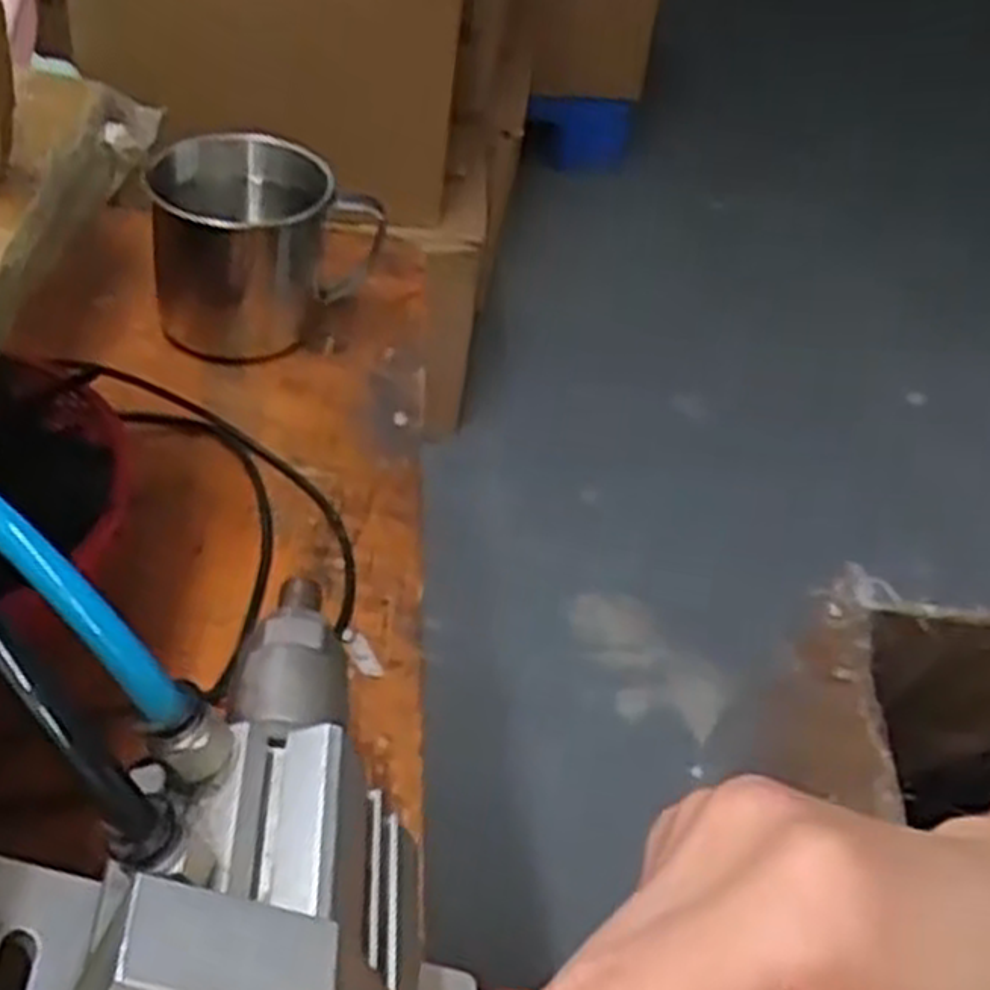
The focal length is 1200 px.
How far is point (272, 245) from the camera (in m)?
0.46
